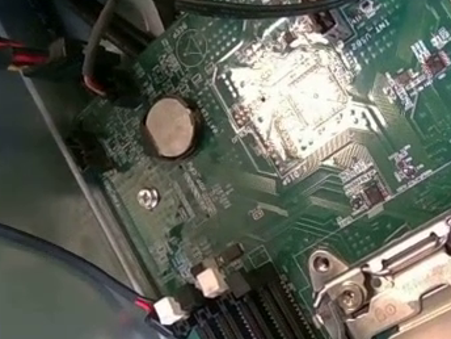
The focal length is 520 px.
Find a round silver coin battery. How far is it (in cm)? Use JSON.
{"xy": [171, 128], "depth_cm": 17.2}
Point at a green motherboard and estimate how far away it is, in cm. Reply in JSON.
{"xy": [400, 128], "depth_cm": 14.8}
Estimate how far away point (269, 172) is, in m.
0.166
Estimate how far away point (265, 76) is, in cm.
16.3
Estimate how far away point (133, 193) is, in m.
0.188
